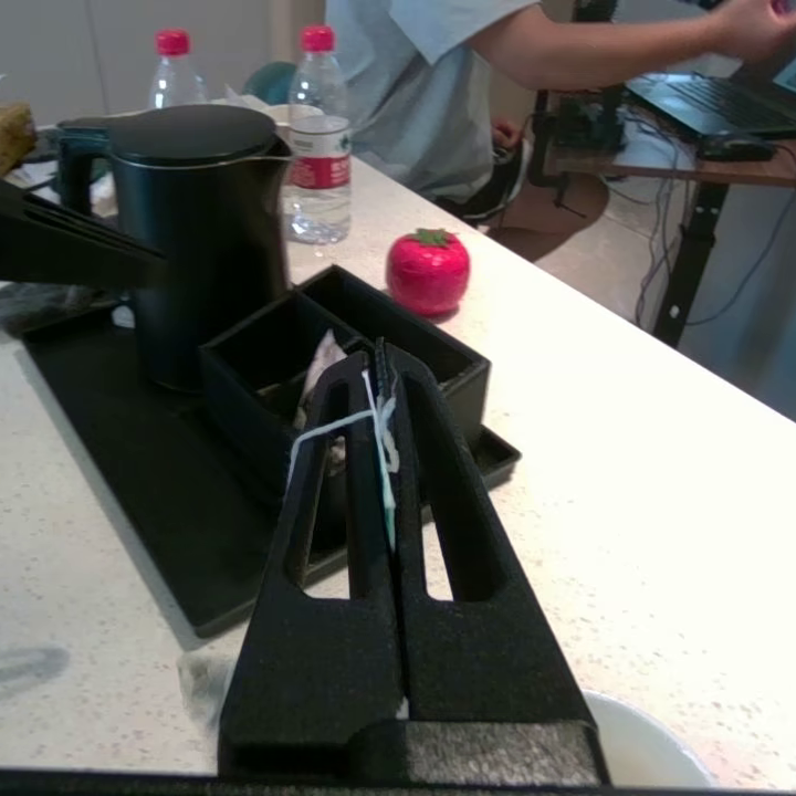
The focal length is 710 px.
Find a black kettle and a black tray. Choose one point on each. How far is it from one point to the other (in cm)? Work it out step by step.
Black kettle: at (197, 156), depth ≈ 45.7 cm
Black tray: at (197, 499), depth ≈ 46.9 cm
Gap in the image plane ≈ 22.1 cm
Depth gap = 46.9 - 45.7 = 1.2 cm
Distance = √(gap in the image plane² + depth gap²) = √(22.1² + 1.2²) = 22.1 cm
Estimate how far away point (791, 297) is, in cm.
151.6
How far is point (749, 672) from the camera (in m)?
0.36
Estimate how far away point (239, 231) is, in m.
0.49
